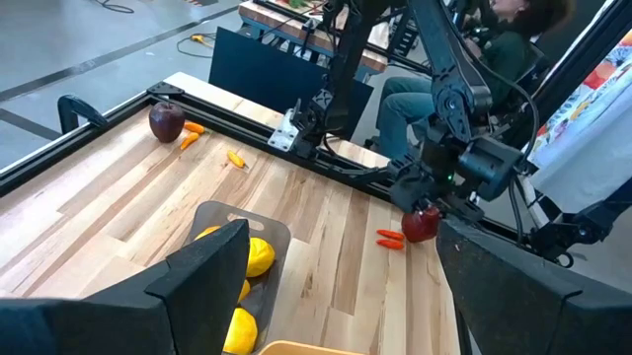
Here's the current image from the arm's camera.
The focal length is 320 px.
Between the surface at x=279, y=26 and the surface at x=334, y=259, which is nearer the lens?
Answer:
The surface at x=334, y=259.
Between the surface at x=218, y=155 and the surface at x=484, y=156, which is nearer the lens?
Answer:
The surface at x=484, y=156.
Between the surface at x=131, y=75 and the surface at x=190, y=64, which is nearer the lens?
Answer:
The surface at x=131, y=75.
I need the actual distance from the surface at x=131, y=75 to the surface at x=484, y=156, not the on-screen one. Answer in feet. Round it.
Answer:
Approx. 9 feet.
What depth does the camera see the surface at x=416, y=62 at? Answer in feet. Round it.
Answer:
Approx. 6 feet.
